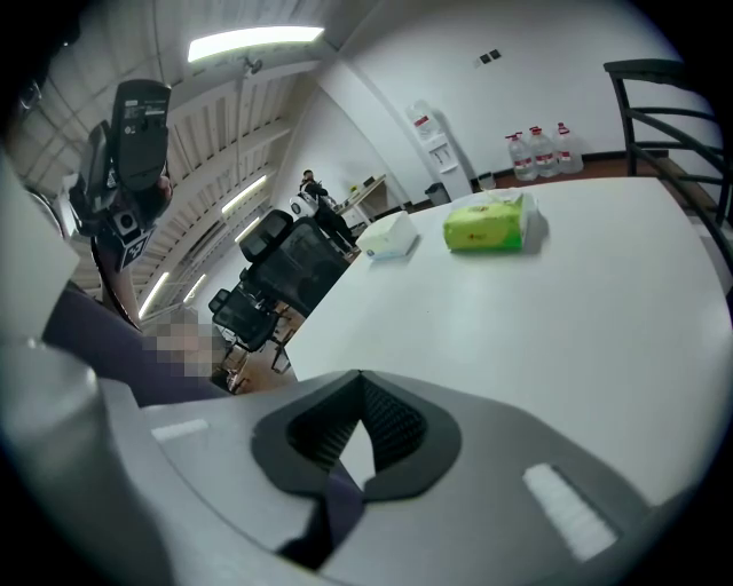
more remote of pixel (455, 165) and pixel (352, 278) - Pixel (455, 165)
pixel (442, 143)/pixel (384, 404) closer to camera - Pixel (384, 404)
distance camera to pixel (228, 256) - 14 feet
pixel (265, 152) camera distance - 11 feet
